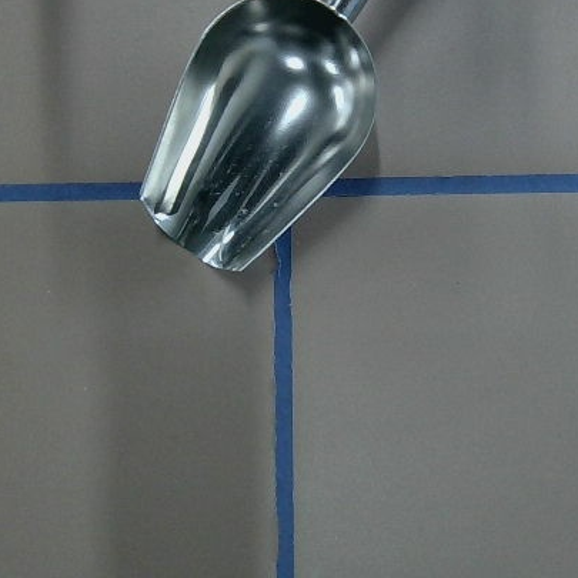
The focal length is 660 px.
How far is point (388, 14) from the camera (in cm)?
36.5
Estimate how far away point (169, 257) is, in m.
0.37
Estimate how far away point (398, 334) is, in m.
0.36
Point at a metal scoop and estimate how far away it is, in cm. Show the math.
Pixel: (273, 107)
Endpoints: (213, 24), (374, 104)
Size in pixels = √((374 - 213)² + (104 - 24)²) = 180 px
Actual size ≈ 8.9 cm
Distance from the camera = focal length × actual size / size in pixels = 660 × 8.9 / 180 = 32.6 cm
